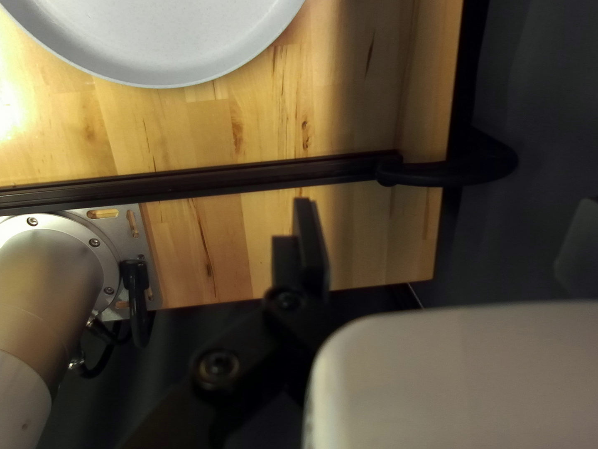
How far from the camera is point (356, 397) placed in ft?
0.220

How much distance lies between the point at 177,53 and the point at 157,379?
364mm

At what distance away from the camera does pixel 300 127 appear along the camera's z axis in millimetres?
380

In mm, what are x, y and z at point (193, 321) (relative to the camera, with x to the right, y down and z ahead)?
(-124, 114, 508)

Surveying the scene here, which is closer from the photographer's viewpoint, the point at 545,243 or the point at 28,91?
the point at 28,91

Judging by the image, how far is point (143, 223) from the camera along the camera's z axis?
0.398 m

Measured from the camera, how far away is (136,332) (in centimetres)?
42.3

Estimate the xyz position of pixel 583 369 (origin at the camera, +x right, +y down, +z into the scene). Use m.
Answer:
(0.043, 0.022, 0.071)

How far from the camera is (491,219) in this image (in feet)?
1.596

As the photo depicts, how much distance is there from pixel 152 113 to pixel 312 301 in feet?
0.996

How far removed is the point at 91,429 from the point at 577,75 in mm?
565

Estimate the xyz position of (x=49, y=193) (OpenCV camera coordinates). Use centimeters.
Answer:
(-22.0, -2.7, 37.1)

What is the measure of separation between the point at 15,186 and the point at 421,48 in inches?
14.37

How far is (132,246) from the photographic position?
40.8 centimetres

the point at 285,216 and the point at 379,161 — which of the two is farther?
the point at 285,216

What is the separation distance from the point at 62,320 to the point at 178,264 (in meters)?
0.132

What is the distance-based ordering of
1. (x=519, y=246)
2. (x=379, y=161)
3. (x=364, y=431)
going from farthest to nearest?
(x=519, y=246)
(x=379, y=161)
(x=364, y=431)

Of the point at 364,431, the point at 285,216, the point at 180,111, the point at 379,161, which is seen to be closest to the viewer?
the point at 364,431

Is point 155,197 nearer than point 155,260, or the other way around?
point 155,197

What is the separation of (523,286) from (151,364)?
0.414 meters

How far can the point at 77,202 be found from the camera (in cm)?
37.5

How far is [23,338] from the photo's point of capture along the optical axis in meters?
0.276

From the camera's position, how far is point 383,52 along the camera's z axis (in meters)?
0.361
